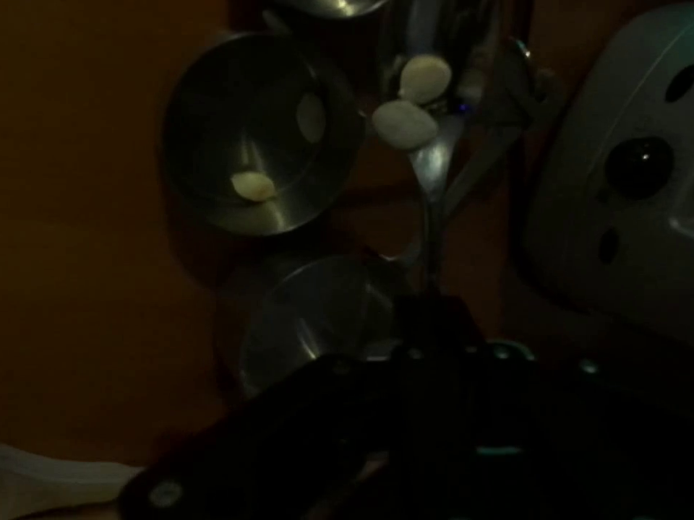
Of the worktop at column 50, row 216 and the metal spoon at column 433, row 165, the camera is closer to the metal spoon.
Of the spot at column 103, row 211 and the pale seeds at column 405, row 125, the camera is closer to the pale seeds at column 405, row 125.
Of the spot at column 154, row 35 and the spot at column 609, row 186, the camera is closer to the spot at column 154, row 35.
